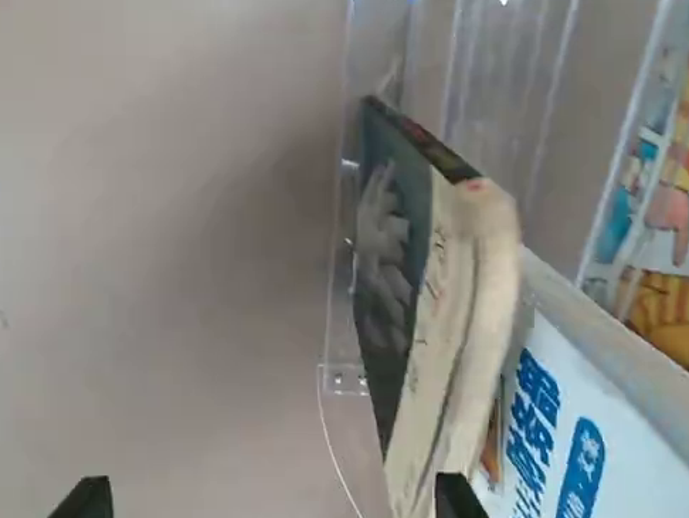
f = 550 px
Okay, the point at 305,266 versus the book at 411,312: which one's closer to the camera? Answer: the book at 411,312
What is the Euclidean distance between the point at 281,456 and the book at 411,312? Write numbers in words. Answer: thirty centimetres
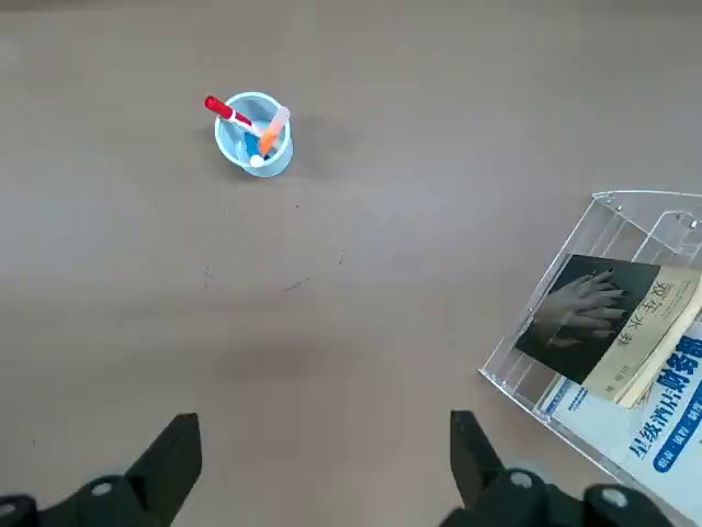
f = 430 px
Okay, the point at 634,427 versus the book at 598,318: which one's closer to the camera? Answer: the point at 634,427
What is the Euclidean distance between the book at 598,318 and the point at 634,427? Write numbers in words. Answer: thirteen centimetres
